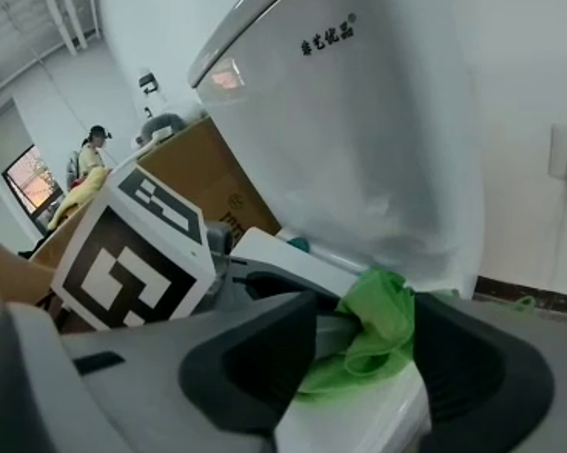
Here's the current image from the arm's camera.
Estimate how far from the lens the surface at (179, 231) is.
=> 126 mm.
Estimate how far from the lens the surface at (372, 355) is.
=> 147 mm.
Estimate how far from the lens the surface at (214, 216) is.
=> 531 mm.
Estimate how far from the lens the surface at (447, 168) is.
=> 133 mm.
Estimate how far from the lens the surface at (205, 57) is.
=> 234 mm.
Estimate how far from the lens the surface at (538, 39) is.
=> 97 mm.
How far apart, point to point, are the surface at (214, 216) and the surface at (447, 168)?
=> 478 mm.
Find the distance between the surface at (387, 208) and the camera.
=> 191 mm.
